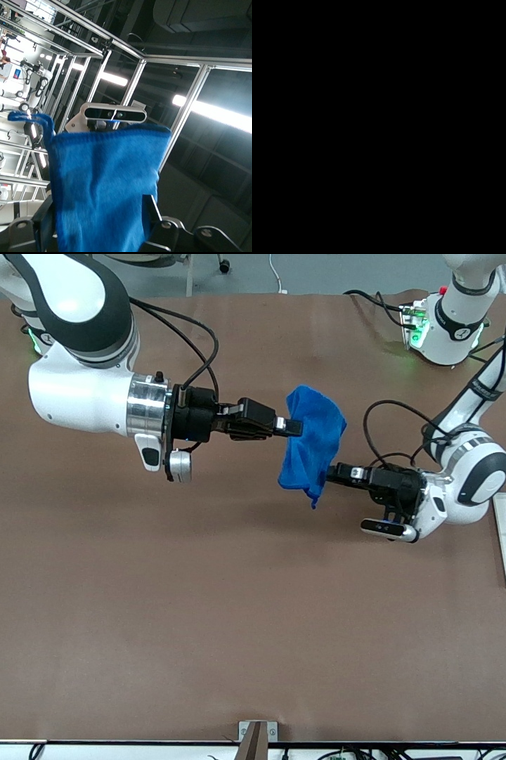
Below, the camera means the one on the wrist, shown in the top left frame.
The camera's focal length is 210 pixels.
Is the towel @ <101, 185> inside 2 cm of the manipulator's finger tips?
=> No
